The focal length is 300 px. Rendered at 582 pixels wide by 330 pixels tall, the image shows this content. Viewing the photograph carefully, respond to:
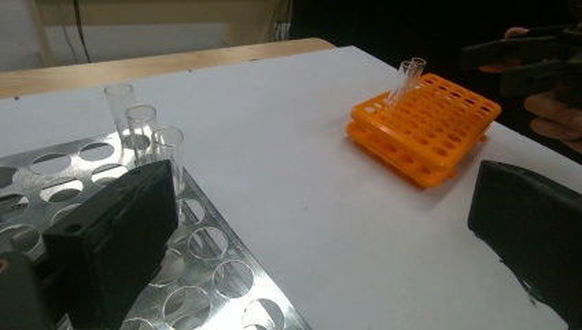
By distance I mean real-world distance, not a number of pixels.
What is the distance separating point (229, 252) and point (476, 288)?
22.3cm

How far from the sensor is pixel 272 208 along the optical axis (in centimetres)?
27.1

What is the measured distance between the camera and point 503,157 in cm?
42.5

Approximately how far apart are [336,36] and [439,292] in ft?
4.756

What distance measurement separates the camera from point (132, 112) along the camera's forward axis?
15.7 cm

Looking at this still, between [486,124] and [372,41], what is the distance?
107.3 centimetres

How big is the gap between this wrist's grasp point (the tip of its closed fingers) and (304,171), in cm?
20.6

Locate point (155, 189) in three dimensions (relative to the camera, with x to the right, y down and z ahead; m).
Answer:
(-0.035, 0.006, 0.077)

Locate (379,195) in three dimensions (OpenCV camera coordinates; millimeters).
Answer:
(95, 33, 312)

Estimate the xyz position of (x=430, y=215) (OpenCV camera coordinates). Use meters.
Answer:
(0.146, 0.053, 0.306)

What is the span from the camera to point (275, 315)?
0.130 metres

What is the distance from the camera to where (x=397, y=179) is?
13.40 inches

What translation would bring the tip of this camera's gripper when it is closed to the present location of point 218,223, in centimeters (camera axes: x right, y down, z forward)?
(-4.9, 2.5, 4.8)

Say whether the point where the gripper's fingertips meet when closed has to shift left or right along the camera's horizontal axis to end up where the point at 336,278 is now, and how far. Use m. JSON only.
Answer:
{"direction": "right", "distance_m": 0.026}

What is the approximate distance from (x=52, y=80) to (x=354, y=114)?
0.388 metres

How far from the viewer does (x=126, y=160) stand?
0.180 meters

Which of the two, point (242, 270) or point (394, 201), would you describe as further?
point (394, 201)

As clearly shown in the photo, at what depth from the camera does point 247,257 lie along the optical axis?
5.85 inches

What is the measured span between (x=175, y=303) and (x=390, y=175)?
0.912 feet

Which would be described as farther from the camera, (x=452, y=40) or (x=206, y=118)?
(x=452, y=40)

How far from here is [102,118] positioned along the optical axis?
12.38 inches

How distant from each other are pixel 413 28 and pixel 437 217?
1088 mm

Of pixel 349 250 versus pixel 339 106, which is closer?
pixel 349 250

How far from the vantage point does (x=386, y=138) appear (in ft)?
1.076

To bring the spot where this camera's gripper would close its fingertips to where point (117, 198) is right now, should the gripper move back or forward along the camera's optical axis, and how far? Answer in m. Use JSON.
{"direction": "back", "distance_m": 0.047}

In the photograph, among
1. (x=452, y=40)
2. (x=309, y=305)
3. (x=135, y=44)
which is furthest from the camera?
(x=135, y=44)

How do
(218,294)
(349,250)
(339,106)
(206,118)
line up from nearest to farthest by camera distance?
(218,294), (349,250), (206,118), (339,106)
